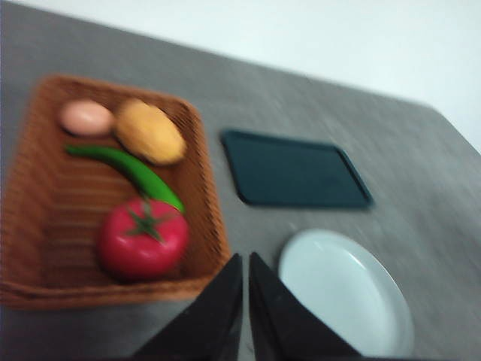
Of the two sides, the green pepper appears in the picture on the left.
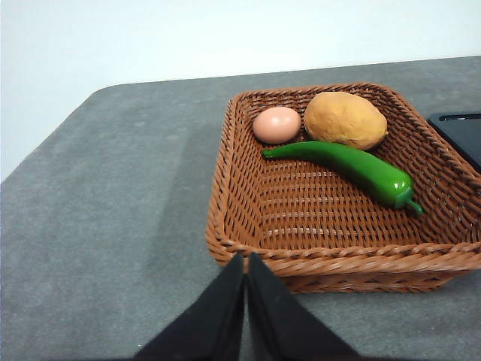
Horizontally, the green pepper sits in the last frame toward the right.
